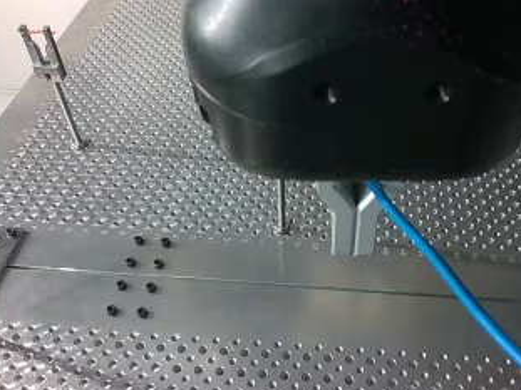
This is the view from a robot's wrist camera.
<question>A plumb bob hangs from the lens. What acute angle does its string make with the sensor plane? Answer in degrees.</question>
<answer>~46°</answer>
